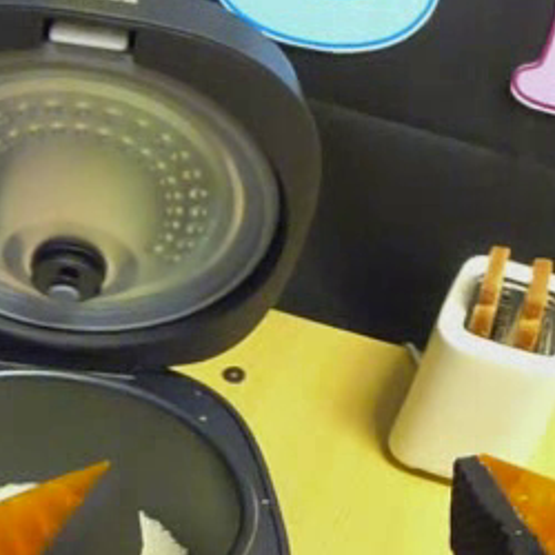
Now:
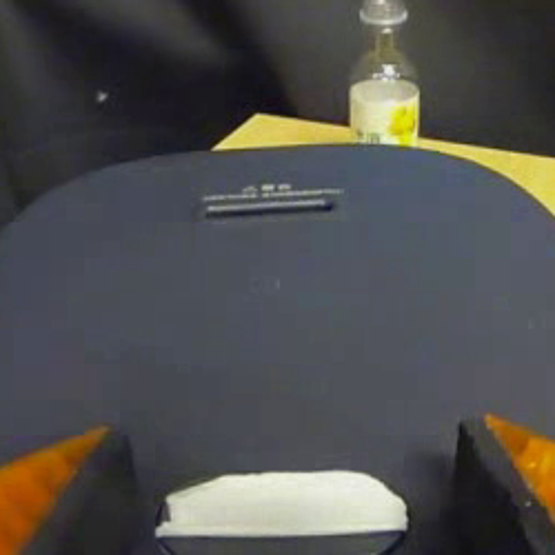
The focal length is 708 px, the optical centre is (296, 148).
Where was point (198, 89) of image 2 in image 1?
hidden
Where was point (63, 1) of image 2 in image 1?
out of view
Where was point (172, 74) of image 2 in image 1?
out of view
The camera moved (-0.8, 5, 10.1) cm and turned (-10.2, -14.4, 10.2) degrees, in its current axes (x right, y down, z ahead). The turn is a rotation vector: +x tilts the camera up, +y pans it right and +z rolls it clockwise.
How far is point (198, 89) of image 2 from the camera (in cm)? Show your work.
Match in image 1: hidden, so can't triangulate
Depth by eye ≈ 85.9 cm
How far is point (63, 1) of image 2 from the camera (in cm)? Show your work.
Match in image 1: out of view, so can't triangulate
Depth by eye ≈ 85.2 cm
